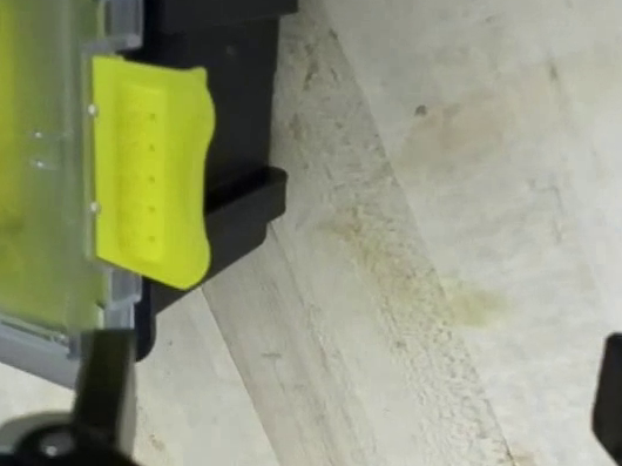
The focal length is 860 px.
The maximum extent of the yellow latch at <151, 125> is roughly 4.8 centimetres.
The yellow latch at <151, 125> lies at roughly 18.5 centimetres from the camera.
